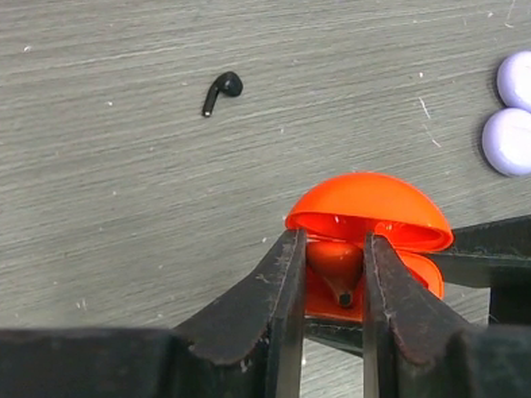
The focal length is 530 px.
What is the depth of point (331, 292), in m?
0.15
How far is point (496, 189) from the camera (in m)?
0.38
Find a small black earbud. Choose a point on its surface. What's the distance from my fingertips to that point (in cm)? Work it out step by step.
Where the fingertips would meet: pixel (329, 245), depth ~ 14.9 cm
Small black earbud: pixel (230, 82), depth ~ 32.1 cm
Ahead = object depth - fingertip depth = 32.1 - 14.9 = 17.2 cm
Right of the fingertips ~ -6.3 cm
Down from the fingertips ~ -7.9 cm
Distance = sqrt(ahead**2 + right**2 + down**2) = sqrt(17.2**2 + (-6.3)**2 + (-7.9)**2) = 19.9 cm
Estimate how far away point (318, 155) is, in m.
0.34
